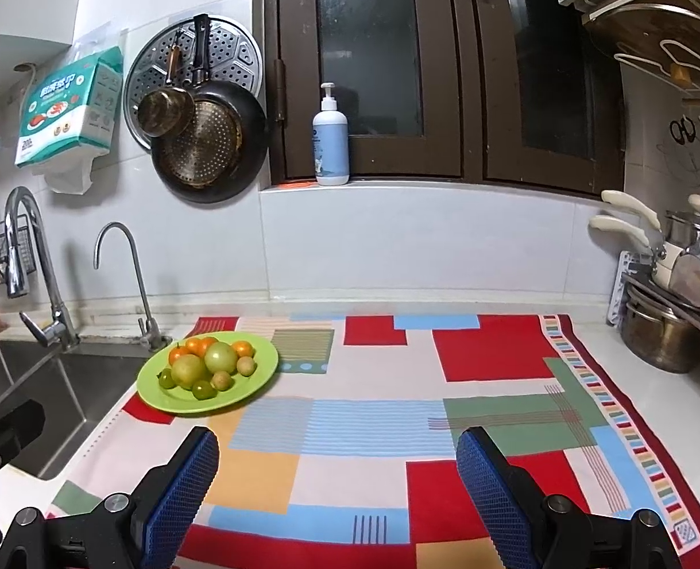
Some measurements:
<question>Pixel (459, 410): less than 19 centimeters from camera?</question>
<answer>no</answer>
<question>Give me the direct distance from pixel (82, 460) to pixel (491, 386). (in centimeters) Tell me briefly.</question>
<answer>The straight-line distance between pixel (82, 460) and pixel (491, 386) is 53.9 centimeters.</answer>
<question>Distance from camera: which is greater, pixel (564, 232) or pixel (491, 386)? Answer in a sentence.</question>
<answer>Of pixel (564, 232) and pixel (491, 386), the one sitting further away is pixel (564, 232).</answer>
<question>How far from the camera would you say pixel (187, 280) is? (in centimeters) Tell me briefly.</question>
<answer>The camera's distance to pixel (187, 280) comes out to 66.2 centimeters.</answer>
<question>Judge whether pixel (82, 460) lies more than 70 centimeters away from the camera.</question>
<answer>no</answer>
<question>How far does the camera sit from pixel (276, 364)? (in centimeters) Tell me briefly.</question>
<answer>The photo places pixel (276, 364) at a depth of 48.3 centimeters.</answer>
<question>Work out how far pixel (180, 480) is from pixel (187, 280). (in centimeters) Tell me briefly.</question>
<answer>The distance of pixel (180, 480) from pixel (187, 280) is about 65.6 centimeters.</answer>
